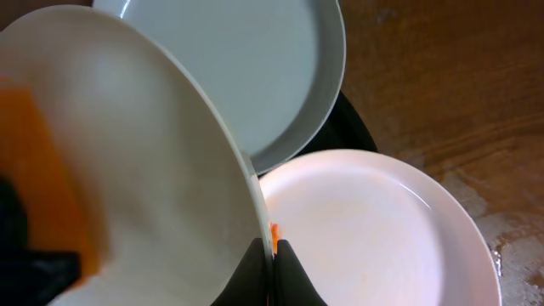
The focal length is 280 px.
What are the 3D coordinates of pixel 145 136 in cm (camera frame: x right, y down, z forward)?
(-5.4, -0.7, 12.0)

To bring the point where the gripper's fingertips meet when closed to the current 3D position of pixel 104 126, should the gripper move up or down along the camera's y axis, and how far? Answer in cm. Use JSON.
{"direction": "up", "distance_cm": 4.7}

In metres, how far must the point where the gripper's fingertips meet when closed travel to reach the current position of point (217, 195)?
0.034

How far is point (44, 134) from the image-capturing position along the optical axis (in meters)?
0.131

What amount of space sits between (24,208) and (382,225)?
0.225 meters

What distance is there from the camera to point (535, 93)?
0.245 m

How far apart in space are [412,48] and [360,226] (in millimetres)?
166

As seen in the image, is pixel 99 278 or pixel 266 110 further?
pixel 266 110

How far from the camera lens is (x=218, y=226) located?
0.114 m

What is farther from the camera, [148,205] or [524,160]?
[524,160]

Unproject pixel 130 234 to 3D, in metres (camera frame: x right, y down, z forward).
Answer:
(-0.066, 0.039, 0.129)

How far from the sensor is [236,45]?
0.224m

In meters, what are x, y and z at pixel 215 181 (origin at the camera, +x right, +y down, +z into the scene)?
(-0.022, 0.012, 0.114)

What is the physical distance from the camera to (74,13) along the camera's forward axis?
0.103 m

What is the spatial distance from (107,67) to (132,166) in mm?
43

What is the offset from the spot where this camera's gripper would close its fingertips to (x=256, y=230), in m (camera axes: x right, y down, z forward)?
(-0.005, -0.004, 0.014)

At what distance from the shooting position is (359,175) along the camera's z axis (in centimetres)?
21.0

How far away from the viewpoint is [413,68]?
245 millimetres

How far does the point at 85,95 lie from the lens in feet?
0.395

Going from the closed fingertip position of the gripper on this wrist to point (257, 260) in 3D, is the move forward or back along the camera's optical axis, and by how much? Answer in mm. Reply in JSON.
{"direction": "back", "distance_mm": 19}

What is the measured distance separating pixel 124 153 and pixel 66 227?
50 mm

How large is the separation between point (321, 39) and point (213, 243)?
0.171m

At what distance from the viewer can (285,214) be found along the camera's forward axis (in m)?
0.218

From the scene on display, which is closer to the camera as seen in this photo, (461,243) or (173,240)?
(173,240)
